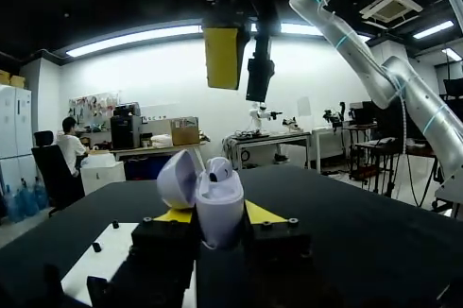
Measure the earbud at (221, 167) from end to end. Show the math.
Actual size: about 1.4 cm
Edge pixels: (207, 172), (230, 165)
Size in pixels = sqrt((230 - 207)^2 + (172 - 165)^2) = 24 px
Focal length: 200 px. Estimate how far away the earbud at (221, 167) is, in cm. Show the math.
Distance = focal length * actual size / size in pixels = 200 * 1.4 / 24 = 11.7 cm
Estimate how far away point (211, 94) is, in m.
3.152
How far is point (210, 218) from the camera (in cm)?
9.2
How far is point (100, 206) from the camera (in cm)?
39.5
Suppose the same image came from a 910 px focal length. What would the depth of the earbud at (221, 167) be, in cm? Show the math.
Distance = focal length * actual size / size in pixels = 910 * 1.4 / 24 = 53.1 cm
